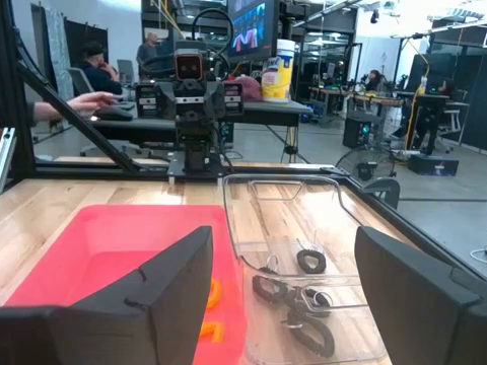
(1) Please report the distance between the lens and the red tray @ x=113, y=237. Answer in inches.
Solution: 17.5
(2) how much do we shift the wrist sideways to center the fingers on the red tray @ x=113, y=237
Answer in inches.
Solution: left by 8.0
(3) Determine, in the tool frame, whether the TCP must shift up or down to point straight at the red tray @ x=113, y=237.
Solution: down
